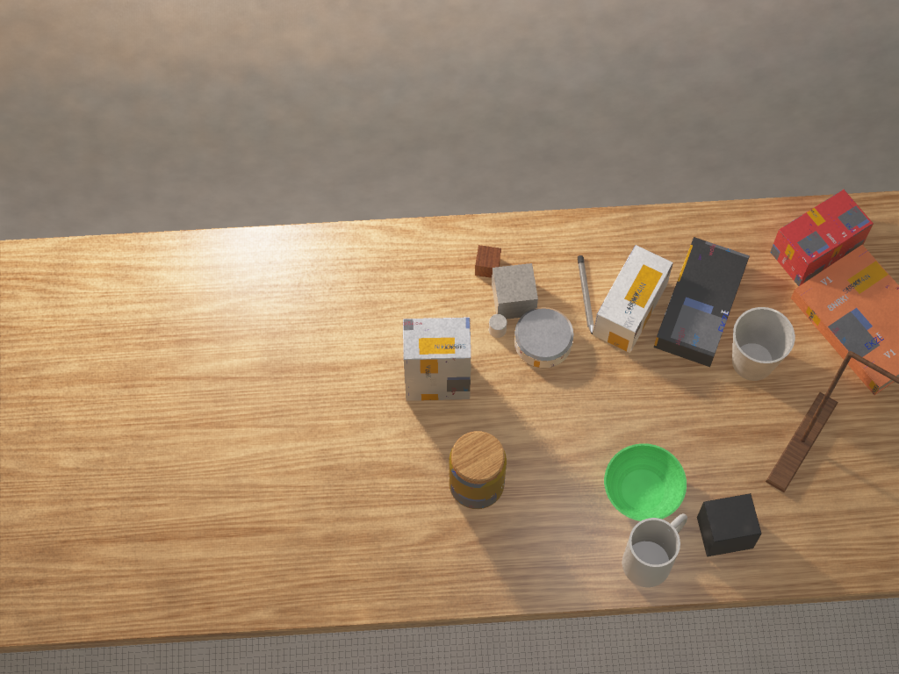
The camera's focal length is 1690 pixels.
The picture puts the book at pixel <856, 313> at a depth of 8.1 feet.
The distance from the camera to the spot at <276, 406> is 8.0 feet.
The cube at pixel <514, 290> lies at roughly 8.0 feet from the camera.
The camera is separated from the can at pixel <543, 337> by 8.0 feet.
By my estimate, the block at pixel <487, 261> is 8.2 feet from the camera.
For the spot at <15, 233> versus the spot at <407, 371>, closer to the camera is the spot at <407, 371>.
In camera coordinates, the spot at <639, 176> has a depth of 9.9 feet.
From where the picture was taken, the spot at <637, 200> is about 10.1 feet away.
